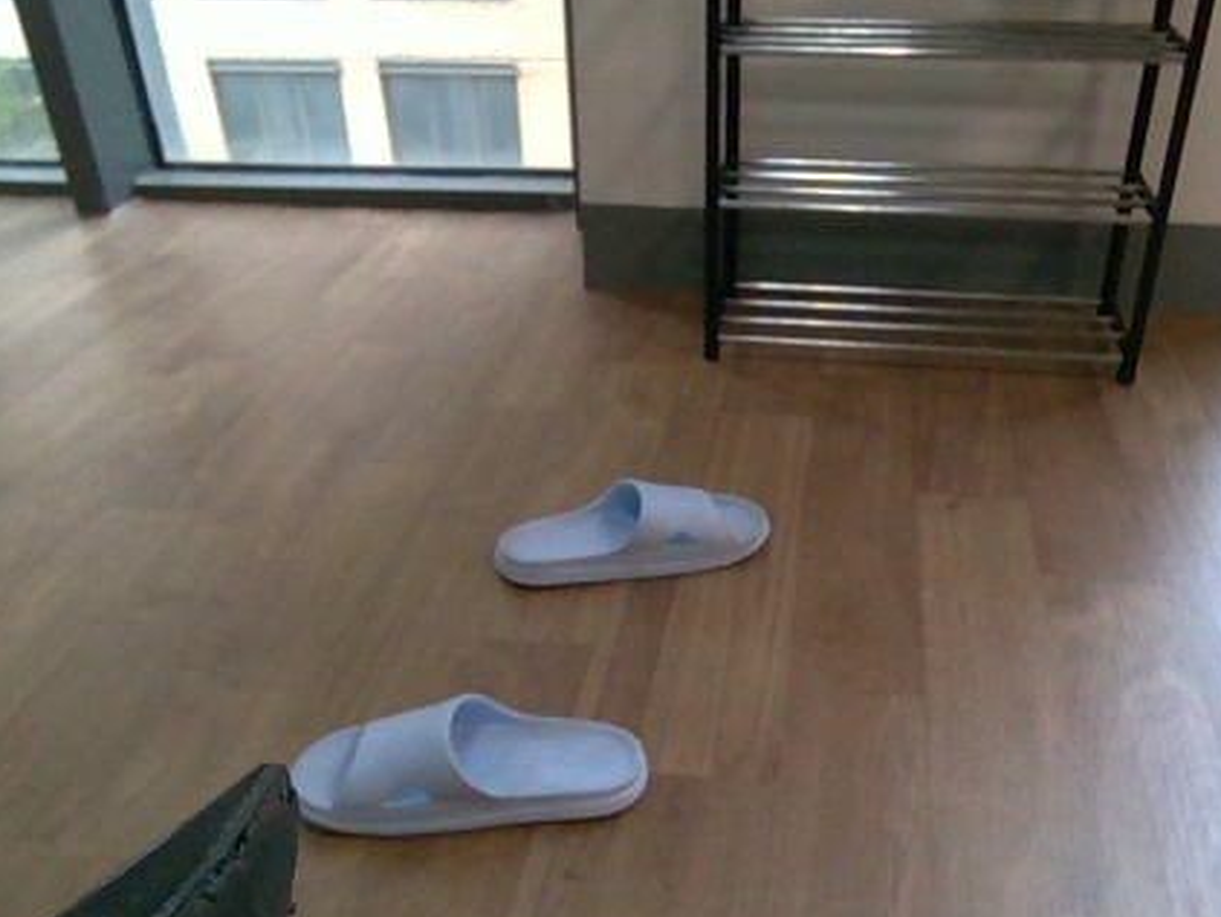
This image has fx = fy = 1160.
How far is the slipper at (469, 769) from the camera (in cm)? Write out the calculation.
Physical span ≈ 8.7 cm
Edge pixels: (462, 698), (475, 828)
Span in pixels = sqrt((475 - 462)^2 + (828 - 698)^2) = 131 px
Distance = focal length * physical span / span in pixels = 1160 * 8.7 / 131 = 77.0 cm
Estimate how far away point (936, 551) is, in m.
1.042
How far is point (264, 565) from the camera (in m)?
1.031
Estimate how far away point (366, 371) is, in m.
1.381
